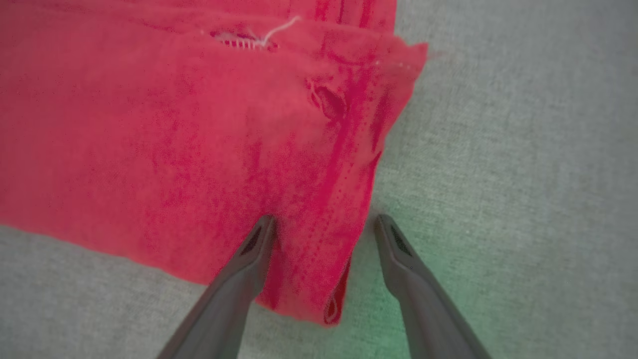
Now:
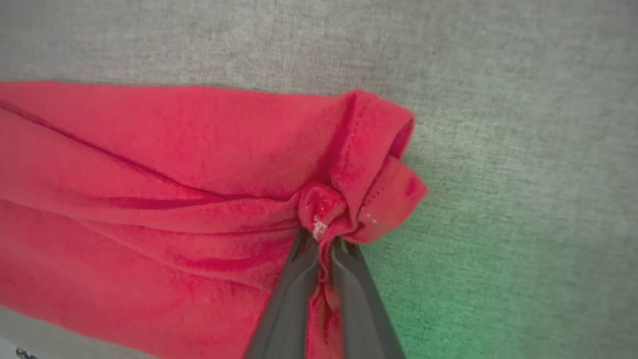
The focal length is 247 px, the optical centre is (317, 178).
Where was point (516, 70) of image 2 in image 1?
[423, 235]
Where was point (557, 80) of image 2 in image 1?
[453, 245]
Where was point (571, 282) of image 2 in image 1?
out of view
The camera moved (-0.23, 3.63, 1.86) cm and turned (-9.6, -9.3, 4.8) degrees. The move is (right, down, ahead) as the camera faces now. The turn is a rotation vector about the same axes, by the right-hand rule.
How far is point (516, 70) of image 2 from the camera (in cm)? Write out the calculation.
In image 1: (423, 235)
Lens distortion: small
Without the rotation = (423, 235) rotated by (9.6, 9.3, -4.8) degrees = (475, 184)
Disparity in y = 184 - 70 = 114 px
Pixels from centre = 184 - 178 = 6 px
Depth = (focal length × move down - pixels from centre × move ahead) / disparity = (247 × 3.63 - 6 × 1.86) / 114 = (896.61 - 11.16) / 114 = 885.45 / 114 = 7.8 cm
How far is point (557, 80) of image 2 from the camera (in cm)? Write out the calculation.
In image 1: (453, 245)
Lens distortion: too large to triangulate
Estimated depth ≈ 7.3 cm
